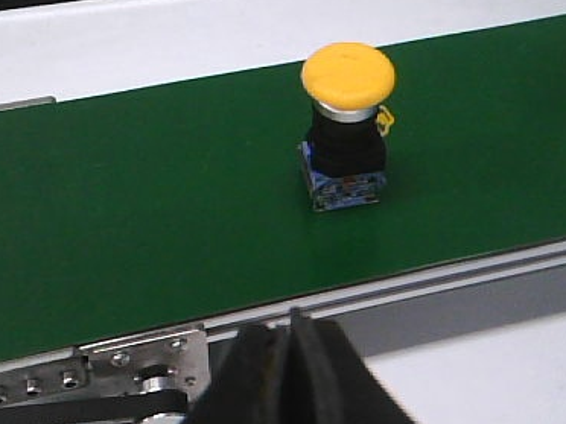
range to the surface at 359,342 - 377 millimetres
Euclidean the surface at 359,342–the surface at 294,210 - 77 millimetres
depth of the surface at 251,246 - 343 millimetres
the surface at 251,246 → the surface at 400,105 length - 121 millimetres
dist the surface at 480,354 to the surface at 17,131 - 265 millimetres
